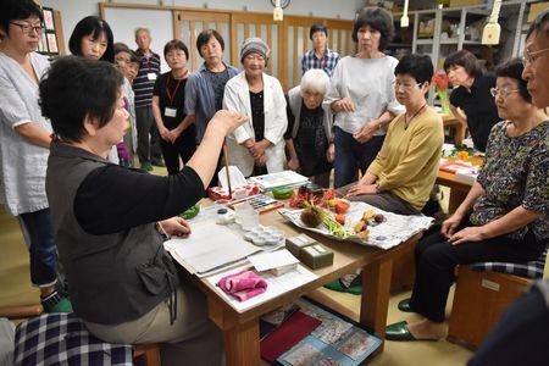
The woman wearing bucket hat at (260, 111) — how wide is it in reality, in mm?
My estimate is 390 millimeters.
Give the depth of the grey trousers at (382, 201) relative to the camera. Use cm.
264.6 centimeters.
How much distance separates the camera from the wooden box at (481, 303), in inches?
Close to 94.3 inches.
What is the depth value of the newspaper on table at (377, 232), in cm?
207.4 centimeters from the camera.
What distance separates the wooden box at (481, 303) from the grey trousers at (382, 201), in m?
Estimated: 0.667 meters.
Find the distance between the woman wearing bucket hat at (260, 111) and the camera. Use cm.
Looks like 325.8 centimeters.
